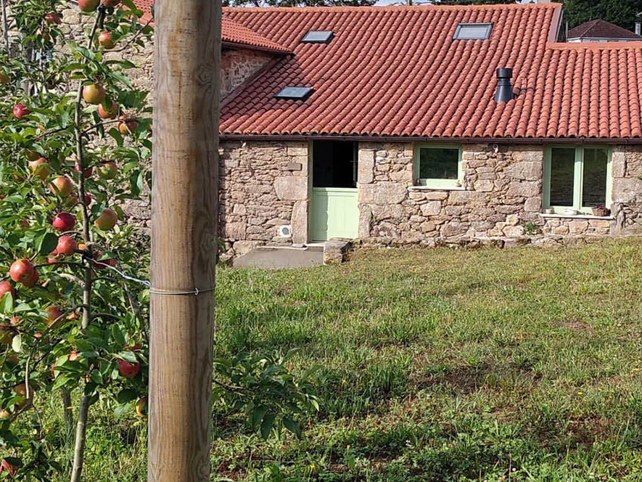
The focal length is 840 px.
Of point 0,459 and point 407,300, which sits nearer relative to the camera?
point 0,459

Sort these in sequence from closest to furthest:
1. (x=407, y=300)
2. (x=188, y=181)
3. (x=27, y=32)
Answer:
(x=188, y=181)
(x=27, y=32)
(x=407, y=300)

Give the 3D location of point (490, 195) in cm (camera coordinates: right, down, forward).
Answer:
(294, -79, 1426)

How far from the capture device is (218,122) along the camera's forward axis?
2343 millimetres

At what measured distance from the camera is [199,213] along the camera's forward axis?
2365 millimetres

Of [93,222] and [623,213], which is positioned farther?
[623,213]

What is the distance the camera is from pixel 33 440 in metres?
3.37

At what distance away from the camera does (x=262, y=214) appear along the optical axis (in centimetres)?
1541

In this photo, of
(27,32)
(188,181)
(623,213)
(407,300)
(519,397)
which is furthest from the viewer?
(623,213)

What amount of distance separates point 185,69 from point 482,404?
328 centimetres

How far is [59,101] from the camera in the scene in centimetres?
316

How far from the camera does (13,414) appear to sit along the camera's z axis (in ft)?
10.2

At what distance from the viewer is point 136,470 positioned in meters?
4.29

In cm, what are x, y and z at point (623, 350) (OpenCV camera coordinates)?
(222, 81, 595)

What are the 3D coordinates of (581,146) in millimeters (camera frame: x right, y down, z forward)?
(4493, -1621, 13938)

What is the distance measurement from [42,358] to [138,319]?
0.47 metres

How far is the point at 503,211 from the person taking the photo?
14221mm

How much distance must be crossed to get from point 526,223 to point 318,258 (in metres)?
3.65

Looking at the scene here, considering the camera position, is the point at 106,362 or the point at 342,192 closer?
the point at 106,362

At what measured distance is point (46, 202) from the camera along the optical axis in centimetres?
323

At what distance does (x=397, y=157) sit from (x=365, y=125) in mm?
776

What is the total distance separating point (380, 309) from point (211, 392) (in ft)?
17.3

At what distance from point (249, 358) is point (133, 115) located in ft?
3.34
